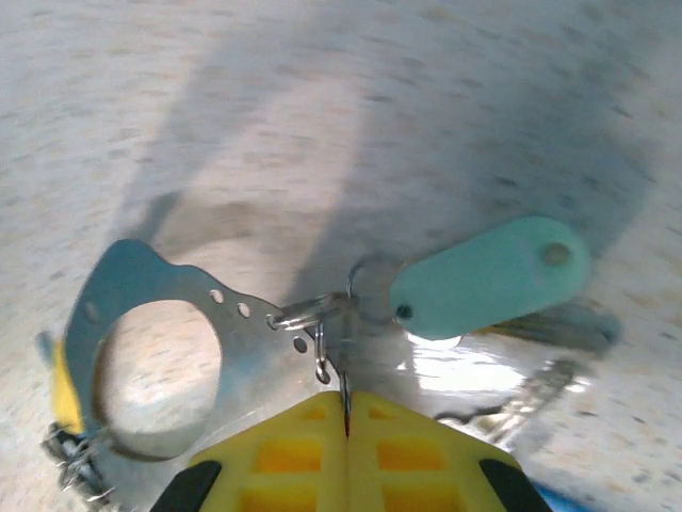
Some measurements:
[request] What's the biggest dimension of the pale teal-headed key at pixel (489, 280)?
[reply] 49 millimetres
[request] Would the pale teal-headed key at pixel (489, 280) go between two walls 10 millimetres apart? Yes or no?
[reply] No
